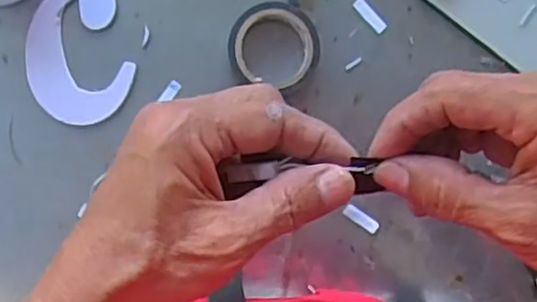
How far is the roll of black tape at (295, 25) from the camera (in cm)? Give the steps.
Edges: (228, 46), (319, 46)
Physical size ≈ 5.7 cm
Size in the image = 319 - 228 = 91 px
Focal length ≈ 690 px
Depth = focal length · physical size / size in the image = 690 · 5.7 / 91 = 43.2 cm
